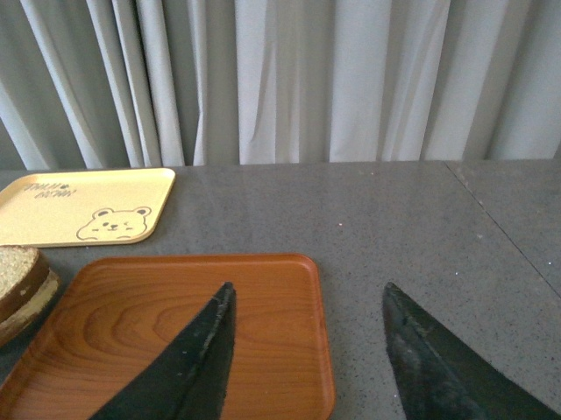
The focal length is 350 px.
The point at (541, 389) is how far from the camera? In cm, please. Approx. 32.0 cm
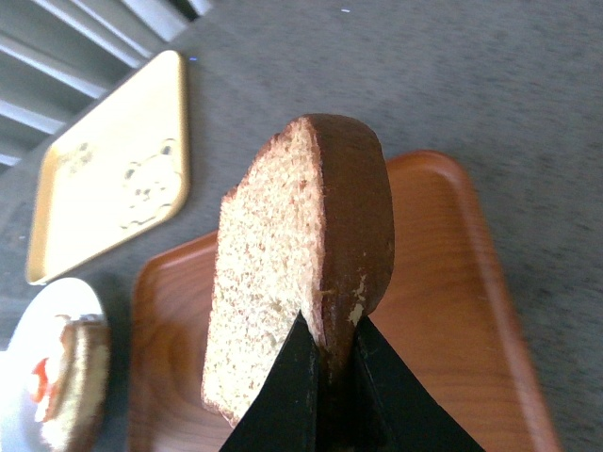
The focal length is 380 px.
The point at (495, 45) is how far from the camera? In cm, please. Approx. 23.7 cm
